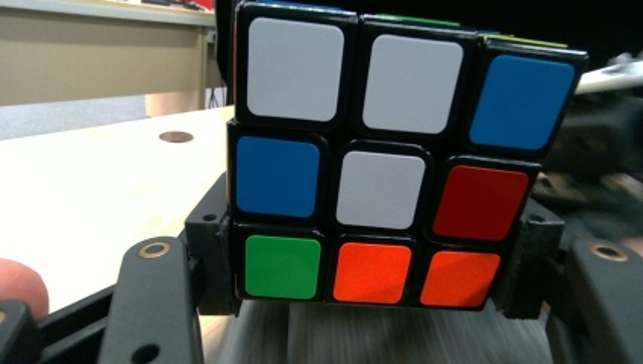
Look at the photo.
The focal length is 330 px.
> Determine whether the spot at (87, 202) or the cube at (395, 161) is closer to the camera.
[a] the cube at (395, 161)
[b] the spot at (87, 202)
a
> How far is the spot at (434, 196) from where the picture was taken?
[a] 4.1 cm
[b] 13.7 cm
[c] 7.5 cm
c
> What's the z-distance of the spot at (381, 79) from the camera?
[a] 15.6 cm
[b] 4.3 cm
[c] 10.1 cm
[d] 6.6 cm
d
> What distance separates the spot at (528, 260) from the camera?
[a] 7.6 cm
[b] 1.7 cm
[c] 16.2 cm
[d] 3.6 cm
a
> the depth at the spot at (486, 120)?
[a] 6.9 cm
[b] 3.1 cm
a
